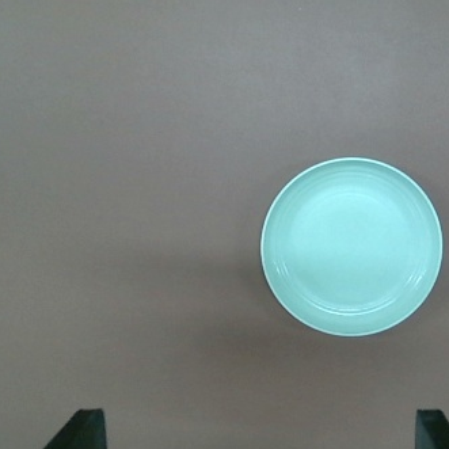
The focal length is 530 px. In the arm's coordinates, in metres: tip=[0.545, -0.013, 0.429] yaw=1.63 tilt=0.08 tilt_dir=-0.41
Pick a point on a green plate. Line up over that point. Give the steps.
Green plate: at (353, 232)
Going straight down, the gripper lands at: (301, 214)
Gap right in the image ≈ 0.058 m
Gap up in the image ≈ -0.020 m
Image right, in the arm's axes = (cos(yaw), sin(yaw)) = (cos(1.63), sin(1.63)) = (-0.059, 0.998)
Image up, in the arm's axes = (-sin(yaw), cos(yaw)) = (-0.998, -0.059)
Move = gap right * image right + gap up * image up = 0.058 * (-0.059, 0.998) + (-0.020) * (-0.998, -0.059) = (0.017, 0.059) m
New position = tip + move = (0.545, -0.013) + (0.017, 0.059) = (0.562, 0.046) m
Distance to move = sqrt(0.017^2 + 0.059^2) = 0.061 m
Already lined up (within 0.02 m)? 0.061 >= 0.02, so no
